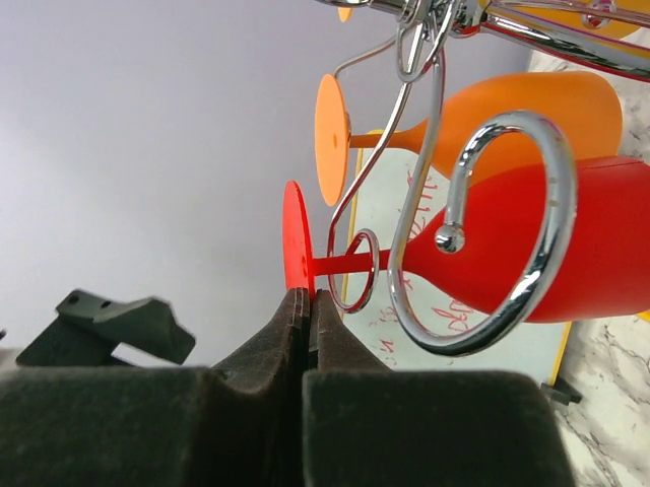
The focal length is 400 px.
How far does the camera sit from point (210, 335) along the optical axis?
686 millimetres

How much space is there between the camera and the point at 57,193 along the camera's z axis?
1.906 feet

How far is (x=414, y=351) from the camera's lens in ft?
1.743

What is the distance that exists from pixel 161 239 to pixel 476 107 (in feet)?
1.722

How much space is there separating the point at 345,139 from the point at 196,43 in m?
0.451

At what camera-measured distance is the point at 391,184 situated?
50.3 cm

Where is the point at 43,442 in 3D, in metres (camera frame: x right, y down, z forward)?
(-0.021, 0.015, 0.029)

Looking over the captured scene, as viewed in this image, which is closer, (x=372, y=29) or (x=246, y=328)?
(x=372, y=29)

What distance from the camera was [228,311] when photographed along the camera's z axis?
0.678m

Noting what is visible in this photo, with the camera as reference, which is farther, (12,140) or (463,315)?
(12,140)

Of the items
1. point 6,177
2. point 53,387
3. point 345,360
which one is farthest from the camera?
point 6,177

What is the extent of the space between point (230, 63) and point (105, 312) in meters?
0.427

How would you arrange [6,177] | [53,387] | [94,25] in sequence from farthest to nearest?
1. [6,177]
2. [94,25]
3. [53,387]

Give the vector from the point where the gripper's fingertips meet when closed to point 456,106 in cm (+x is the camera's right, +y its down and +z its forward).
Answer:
(8.6, -10.7, 9.8)

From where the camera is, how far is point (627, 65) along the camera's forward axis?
0.428ft

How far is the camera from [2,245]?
591 mm

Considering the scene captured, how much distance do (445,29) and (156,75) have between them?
527 mm

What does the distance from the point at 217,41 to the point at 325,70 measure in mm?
156

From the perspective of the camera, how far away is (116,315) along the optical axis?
24.9 cm

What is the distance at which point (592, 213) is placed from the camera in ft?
0.561

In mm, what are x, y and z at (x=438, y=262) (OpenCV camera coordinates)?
(46, 7, 167)

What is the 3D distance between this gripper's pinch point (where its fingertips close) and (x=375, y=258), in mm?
35

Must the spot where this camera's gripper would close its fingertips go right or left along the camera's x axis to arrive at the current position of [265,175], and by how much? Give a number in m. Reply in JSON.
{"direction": "left", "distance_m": 0.091}

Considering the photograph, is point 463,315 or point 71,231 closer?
point 463,315

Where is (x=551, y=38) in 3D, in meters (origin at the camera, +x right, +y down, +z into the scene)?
(0.079, -0.073, 0.139)

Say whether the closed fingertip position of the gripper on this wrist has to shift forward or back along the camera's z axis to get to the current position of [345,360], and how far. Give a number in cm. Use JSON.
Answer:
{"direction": "back", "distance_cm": 6.9}

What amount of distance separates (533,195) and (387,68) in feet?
1.624
